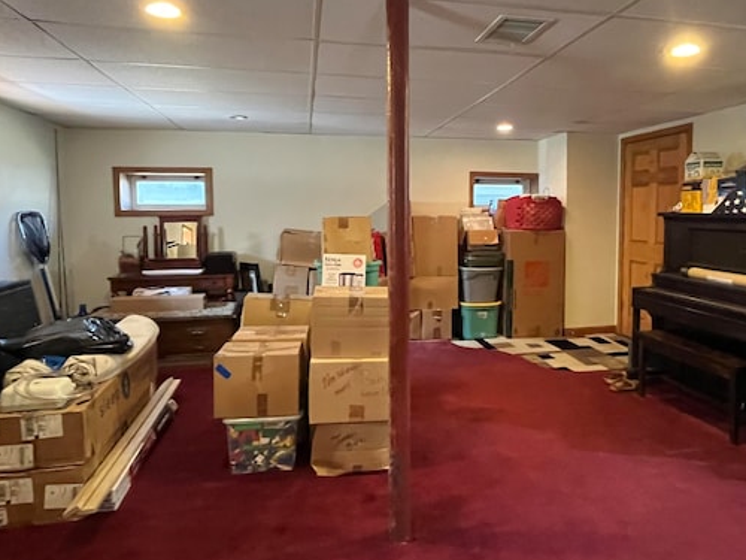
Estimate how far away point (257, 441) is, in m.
2.617
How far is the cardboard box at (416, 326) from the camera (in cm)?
534.0
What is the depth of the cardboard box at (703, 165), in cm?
396.5
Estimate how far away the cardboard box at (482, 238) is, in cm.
544.9
